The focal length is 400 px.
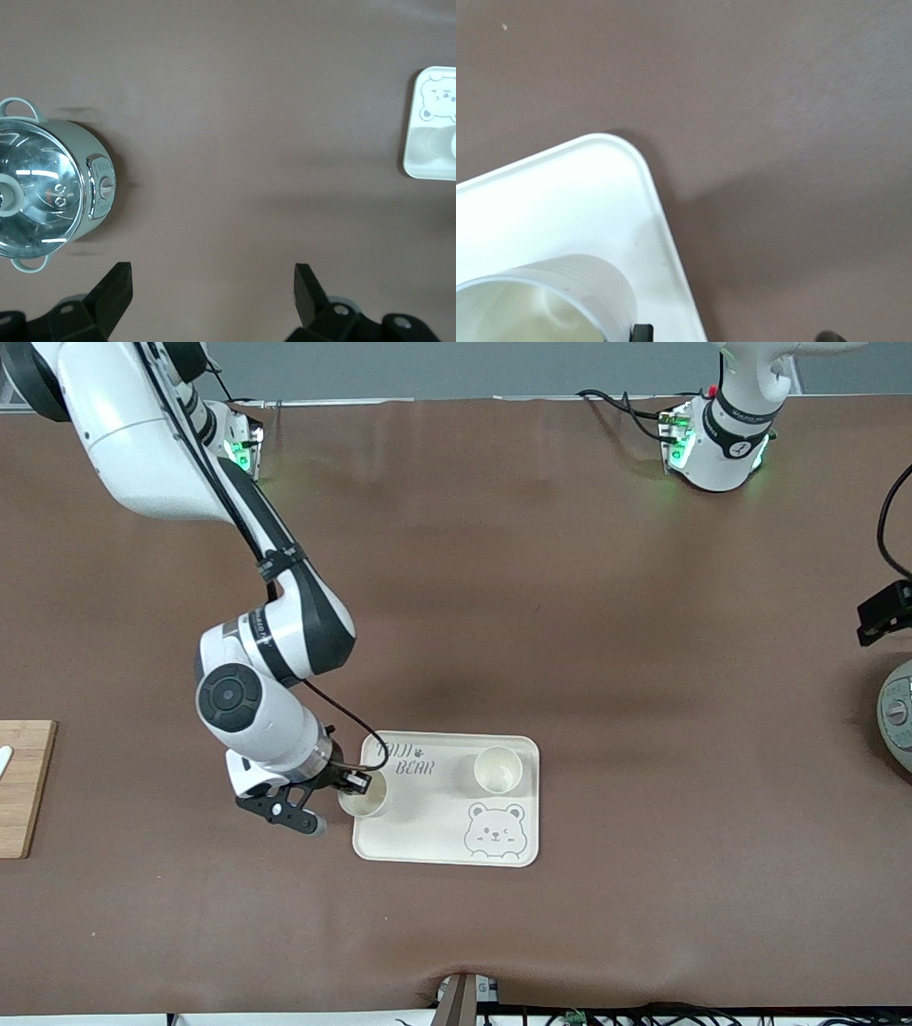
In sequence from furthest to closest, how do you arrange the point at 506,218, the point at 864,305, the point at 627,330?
the point at 506,218 → the point at 864,305 → the point at 627,330

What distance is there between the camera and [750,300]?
0.837ft

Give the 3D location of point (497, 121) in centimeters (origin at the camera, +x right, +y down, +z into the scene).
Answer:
(-12.7, -3.4, 27.0)

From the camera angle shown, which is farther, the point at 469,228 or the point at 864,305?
the point at 469,228

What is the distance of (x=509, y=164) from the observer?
0.866 ft

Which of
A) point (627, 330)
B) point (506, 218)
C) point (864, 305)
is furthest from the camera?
point (506, 218)

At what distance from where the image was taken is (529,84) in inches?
10.49

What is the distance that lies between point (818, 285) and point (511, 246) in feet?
0.673

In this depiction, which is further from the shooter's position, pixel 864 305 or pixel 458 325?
pixel 864 305

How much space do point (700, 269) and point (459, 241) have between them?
0.173 metres

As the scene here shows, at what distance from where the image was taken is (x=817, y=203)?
249 millimetres

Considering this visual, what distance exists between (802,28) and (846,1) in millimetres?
28

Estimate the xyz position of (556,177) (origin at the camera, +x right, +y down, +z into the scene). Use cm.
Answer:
(-8.5, 0.4, 26.4)

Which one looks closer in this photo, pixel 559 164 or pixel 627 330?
pixel 627 330

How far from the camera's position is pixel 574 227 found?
0.264 metres

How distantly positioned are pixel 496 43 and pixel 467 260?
0.500 ft

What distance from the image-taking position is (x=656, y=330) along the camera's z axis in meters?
0.260

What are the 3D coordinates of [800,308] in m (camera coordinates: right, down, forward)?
(0.073, 0.086, 0.252)

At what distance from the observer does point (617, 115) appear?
0.261 metres

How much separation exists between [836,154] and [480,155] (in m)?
0.233

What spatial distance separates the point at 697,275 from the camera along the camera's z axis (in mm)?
259

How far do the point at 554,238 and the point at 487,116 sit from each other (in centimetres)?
9.6

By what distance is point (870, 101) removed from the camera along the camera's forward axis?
24.4 centimetres
